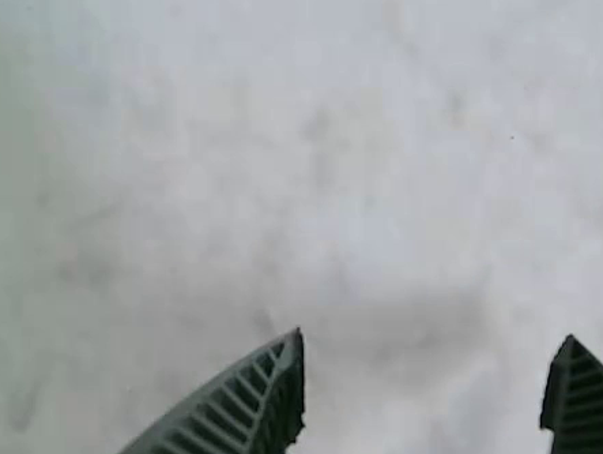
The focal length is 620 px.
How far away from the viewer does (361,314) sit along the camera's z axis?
129 millimetres

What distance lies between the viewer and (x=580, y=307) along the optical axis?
123mm

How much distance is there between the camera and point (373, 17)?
0.411 ft

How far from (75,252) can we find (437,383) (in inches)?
3.28

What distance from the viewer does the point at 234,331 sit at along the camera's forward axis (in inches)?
5.28

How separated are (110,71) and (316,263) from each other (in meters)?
0.06

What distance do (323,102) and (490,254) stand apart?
4.6cm

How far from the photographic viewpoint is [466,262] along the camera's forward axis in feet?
0.41

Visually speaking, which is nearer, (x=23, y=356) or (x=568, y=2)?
(x=568, y=2)

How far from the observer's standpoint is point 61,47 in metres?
0.14

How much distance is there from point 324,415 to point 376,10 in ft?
0.28

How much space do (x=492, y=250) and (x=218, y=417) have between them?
0.207ft

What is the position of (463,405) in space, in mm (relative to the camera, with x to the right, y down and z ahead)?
(34, 37, 127)

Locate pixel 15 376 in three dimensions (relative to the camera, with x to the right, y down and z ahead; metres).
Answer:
(-0.065, 0.034, 0.143)

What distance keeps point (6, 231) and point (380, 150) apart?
3.35 inches

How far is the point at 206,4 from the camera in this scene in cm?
13.1

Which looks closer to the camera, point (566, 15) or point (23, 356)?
point (566, 15)

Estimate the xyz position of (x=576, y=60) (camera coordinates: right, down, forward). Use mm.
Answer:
(54, -32, 120)

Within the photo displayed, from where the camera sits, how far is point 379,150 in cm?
12.7

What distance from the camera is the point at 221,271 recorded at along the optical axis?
5.27 inches
